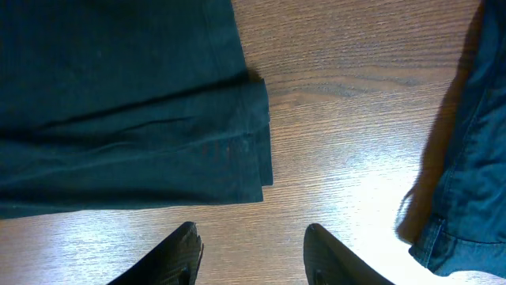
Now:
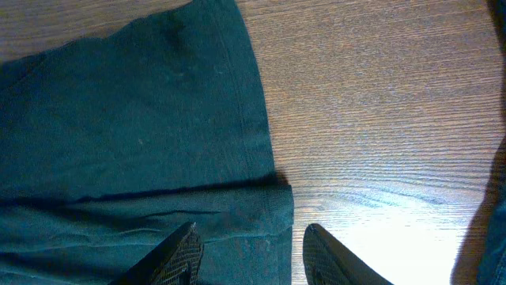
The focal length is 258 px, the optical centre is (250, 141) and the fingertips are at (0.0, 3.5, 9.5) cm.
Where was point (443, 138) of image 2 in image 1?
[417, 12]
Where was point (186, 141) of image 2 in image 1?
[149, 46]
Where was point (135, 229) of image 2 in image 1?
[109, 145]
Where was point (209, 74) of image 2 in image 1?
out of view
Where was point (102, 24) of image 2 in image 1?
out of view
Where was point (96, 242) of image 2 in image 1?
[72, 164]
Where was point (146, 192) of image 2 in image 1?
[115, 108]
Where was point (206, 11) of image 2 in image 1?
out of view
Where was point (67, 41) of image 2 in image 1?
out of view
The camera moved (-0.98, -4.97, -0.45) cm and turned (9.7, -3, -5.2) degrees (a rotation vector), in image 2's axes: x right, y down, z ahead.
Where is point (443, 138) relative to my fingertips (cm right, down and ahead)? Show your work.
Match in image 1: (417, 12)
Lens distortion: small
With the camera's turn undone = (417, 12) rotated by (-9.7, 3, 5.2) degrees = (434, 75)
Parallax in y = 75 - 138 = -63 px
Pixels from centre = 75 - 141 = -66 px
Depth = (focal length * move down - pixels from centre * move ahead) / parallax = (258 * (-4.97) - (-66) * (-0.45)) / (-63) = (-1282.26 - 29.7) / (-63) = -1311.96 / (-63) = 20.8 cm
Right of the camera: about 15.7 cm
Down from the camera: about -0.3 cm
From the fingertips = (right, down, depth) - fingertips = (15.7, -0.3, 20.8) - (0.0, 3.5, 9.5) = (15.7, -3.8, 11.3) cm
Between the fingers? no
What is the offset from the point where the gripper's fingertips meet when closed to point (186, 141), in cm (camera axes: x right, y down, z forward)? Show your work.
Match in image 1: (149, 46)
Lens distortion: small
With the camera's turn undone = (149, 46) rotated by (-9.7, 3, 5.2) degrees = (175, 87)
Parallax in y = 87 - 141 = -54 px
Pixels from centre = 87 - 141 = -54 px
Depth = (focal length * move down - pixels from centre * move ahead) / parallax = (258 * (-4.97) - (-54) * (-0.45)) / (-54) = (-1282.26 - 24.3) / (-54) = -1306.56 / (-54) = 24.2 cm
Right of the camera = (x - centre x) * depth / focal length = (186 - 250) * 24.2 / 258 = -6.0 cm
Down from the camera = (y - centre y) * depth / focal length = (141 - 141) * 24.2 / 258 = 0.0 cm
From the fingertips = (right, down, depth) - fingertips = (-6.0, 0.0, 24.2) - (0.0, 3.5, 9.5) = (-6.0, -3.5, 14.7) cm
Between the fingers? no
